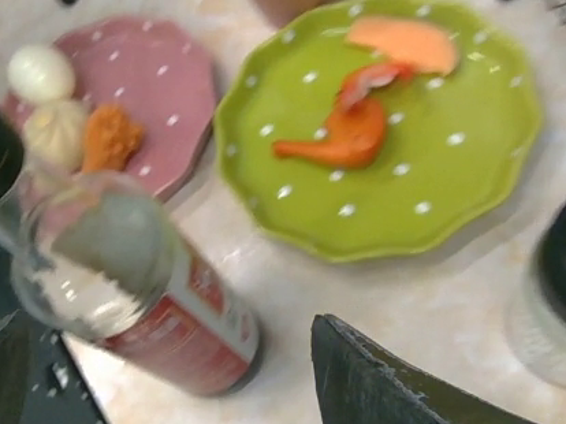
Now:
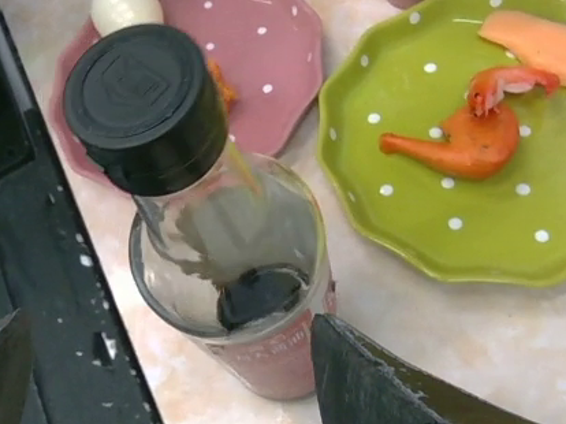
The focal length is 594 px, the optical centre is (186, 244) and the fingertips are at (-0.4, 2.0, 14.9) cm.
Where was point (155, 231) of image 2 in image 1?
[29, 252]
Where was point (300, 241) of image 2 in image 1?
[150, 238]
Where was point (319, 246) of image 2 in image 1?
[168, 240]
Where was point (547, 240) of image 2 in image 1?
[426, 210]
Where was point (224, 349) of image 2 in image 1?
[111, 343]
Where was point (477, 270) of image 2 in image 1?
[370, 247]
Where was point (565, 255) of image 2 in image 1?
[442, 220]
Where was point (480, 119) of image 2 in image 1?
[348, 114]
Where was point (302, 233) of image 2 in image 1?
[152, 230]
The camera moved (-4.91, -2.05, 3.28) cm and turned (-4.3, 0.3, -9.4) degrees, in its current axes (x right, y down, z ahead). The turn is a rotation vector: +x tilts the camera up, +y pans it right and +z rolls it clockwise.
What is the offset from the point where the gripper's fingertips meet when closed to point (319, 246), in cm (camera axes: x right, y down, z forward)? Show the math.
In image 1: (168, 240)
Lens distortion: small
Corrected for the turn = (168, 240) rotated by (4.3, -0.3, 9.4) degrees = (169, 192)
Shift in x = 169 − 319 = -150 px
Pixels from centre = 169 − 186 = -17 px
Depth = (focal length × move right − pixels from centre × move ahead) / shift = (594 × (-4.91) − (-17) × 3.28) / (-150) = (-2916.54 − (-55.76)) / (-150) = -2860.78 / (-150) = 19.1 cm
Right of the camera = (x − centre x) × depth / focal length = (319 − 186) × 19.1 / 594 = 4.3 cm
Down from the camera = (y − centre y) × depth / focal length = (246 − 244) × 19.1 / 594 = 0.1 cm
Offset = (right, down, depth) − fingertips = (4.3, 0.1, 19.1) − (-0.4, 2.0, 14.9) = (4.7, -1.9, 4.2) cm
Between the fingers? no
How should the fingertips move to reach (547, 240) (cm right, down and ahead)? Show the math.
In image 1: (426, 210)
Lens distortion: small
Corrected for the turn = (426, 210) rotated by (4.3, -0.3, 9.4) degrees = (429, 205)
Shift in x = 429 − 547 = -118 px
Pixels from centre = 429 − 186 = 243 px
Depth = (focal length × move right − pixels from centre × move ahead) / shift = (594 × (-4.91) − 243 × 3.28) / (-118) = (-2916.54 − 797.04) / (-118) = -3713.58 / (-118) = 31.5 cm
Right of the camera ≈ 19.4 cm
Down from the camera ≈ -0.3 cm
Offset = (right, down, depth) − fingertips = (19.4, -0.3, 31.5) − (-0.4, 2.0, 14.9) = (19.8, -2.3, 16.6) cm
Between the fingers? no
